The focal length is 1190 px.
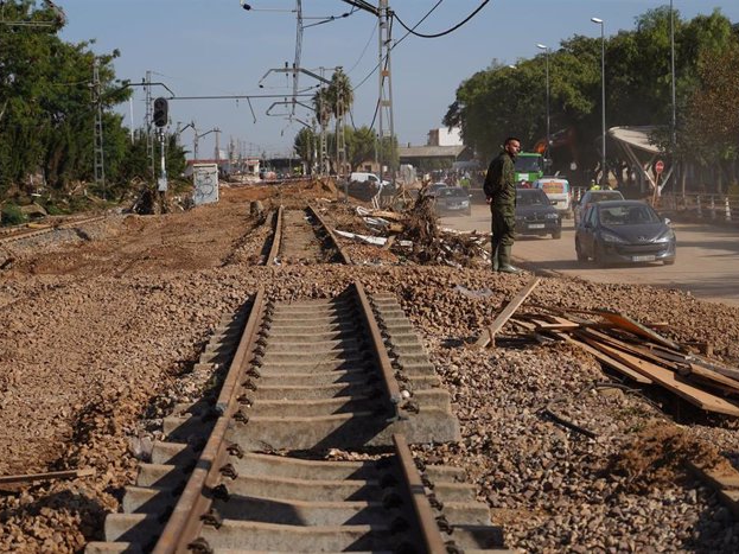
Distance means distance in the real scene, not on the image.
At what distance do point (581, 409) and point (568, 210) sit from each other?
4547cm

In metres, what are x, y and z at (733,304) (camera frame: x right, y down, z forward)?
(5.31, 0.40, 17.41)

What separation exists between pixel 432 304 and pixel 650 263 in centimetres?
1416

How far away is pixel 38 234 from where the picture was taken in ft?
109

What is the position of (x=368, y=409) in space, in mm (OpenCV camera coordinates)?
(-8, 888, 7973)

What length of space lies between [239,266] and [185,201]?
4064cm

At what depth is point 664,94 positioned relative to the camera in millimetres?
74771

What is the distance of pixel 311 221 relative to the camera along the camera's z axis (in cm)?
3359

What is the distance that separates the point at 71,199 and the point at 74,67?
19.6 m

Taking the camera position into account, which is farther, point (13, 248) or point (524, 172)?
point (524, 172)

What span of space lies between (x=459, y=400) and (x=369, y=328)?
6.77 feet

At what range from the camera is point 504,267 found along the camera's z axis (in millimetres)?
17618

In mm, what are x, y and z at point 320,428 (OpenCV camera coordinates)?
(-310, 969, 7612)

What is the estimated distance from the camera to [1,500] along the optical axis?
6.89m

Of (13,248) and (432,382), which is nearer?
(432,382)

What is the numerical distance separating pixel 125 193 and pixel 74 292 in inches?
2324

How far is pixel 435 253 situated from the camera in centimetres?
2060

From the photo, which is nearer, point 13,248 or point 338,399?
point 338,399

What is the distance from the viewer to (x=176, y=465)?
6.65 meters

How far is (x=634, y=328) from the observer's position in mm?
10839

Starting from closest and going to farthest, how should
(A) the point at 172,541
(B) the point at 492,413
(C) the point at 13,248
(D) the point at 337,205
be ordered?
(A) the point at 172,541, (B) the point at 492,413, (C) the point at 13,248, (D) the point at 337,205

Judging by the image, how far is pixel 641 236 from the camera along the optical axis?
83.1ft

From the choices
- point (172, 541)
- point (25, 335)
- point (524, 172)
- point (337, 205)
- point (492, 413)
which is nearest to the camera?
point (172, 541)
